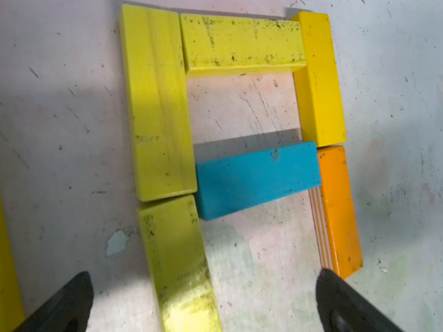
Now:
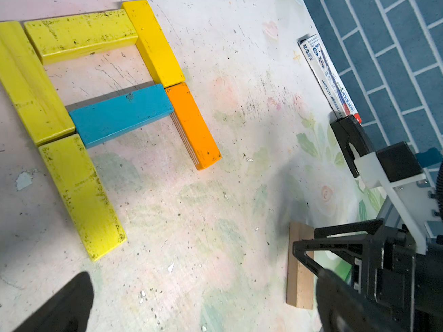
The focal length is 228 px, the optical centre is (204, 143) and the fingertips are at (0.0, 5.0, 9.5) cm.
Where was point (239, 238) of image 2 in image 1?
out of view
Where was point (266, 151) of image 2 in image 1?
[405, 261]
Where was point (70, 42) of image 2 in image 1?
[228, 56]
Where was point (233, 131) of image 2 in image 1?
[374, 223]
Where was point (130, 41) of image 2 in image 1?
[292, 69]
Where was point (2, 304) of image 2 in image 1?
out of view
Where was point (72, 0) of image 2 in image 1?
out of view
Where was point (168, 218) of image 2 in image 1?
out of view
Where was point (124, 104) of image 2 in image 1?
[266, 165]
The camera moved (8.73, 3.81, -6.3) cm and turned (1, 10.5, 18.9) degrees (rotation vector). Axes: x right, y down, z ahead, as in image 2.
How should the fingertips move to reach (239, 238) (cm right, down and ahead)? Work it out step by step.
Match in image 1: out of view, so can't triangulate
Depth ≈ 25.5 cm
Right of the camera ≈ 4.0 cm
Down from the camera ≈ 9.9 cm
Offset = (right, down, depth) − fingertips = (4.0, 9.9, 25.5) − (0.0, 5.0, 9.5) = (4.0, 4.9, 16.0) cm
Between the fingers? no
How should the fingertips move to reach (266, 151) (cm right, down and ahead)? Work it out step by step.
Match in image 1: (405, 261)
Lens distortion: small
Without the rotation = (405, 261) rotated by (-1, -10.5, -18.9) degrees = (365, 193)
Parallax in x = 365 − 266 = 99 px
Pixels from centre = 365 − 204 = 161 px
Depth = (focal length × move right − pixels from centre × move ahead) ÷ parallax = (228 × 8.73 − 161 × (-6.3)) ÷ 99 = (1990.44 − (-1014.3)) ÷ 99 = 3004.74 ÷ 99 = 30.4 cm
Right of the camera ≈ 8.2 cm
Down from the camera ≈ 0.9 cm
Offset = (right, down, depth) − fingertips = (8.2, 0.9, 30.4) − (0.0, 5.0, 9.5) = (8.2, -4.1, 20.9) cm
Between the fingers? no
